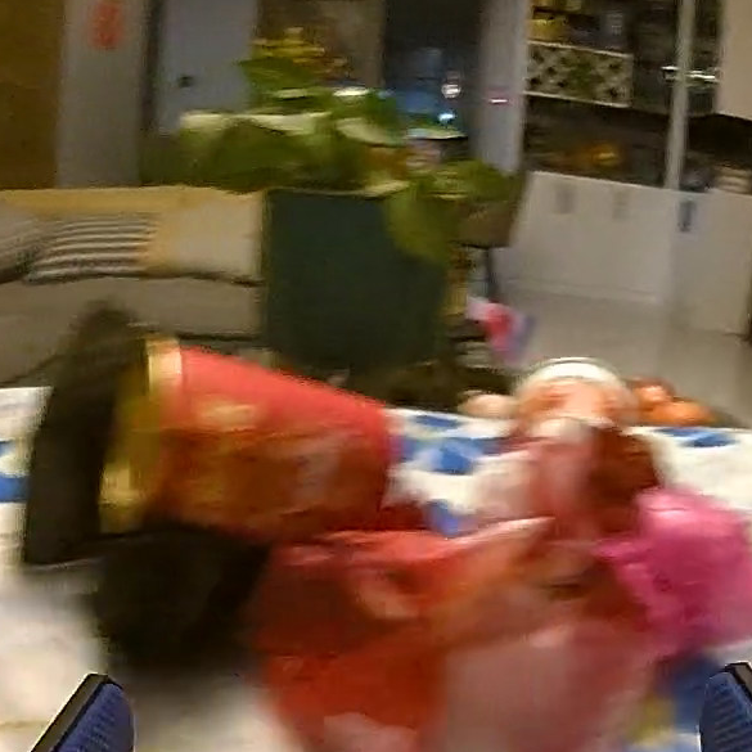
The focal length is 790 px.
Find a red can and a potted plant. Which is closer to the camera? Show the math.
Red can: at (237, 447), depth ≈ 21.9 cm
Potted plant: at (359, 221), depth ≈ 61.3 cm
Depths: 21.9 < 61.3
Closer to the camera: red can
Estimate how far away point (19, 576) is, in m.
0.261
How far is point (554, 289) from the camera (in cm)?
494.6
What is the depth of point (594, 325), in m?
4.012
